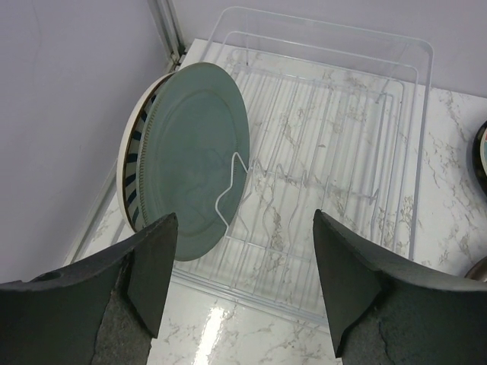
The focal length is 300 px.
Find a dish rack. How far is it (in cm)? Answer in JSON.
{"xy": [335, 94], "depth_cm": 52.0}
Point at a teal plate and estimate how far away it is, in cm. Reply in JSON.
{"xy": [196, 125], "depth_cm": 32.9}
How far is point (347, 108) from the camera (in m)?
0.51
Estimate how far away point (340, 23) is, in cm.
46.7
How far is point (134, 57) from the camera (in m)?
0.50
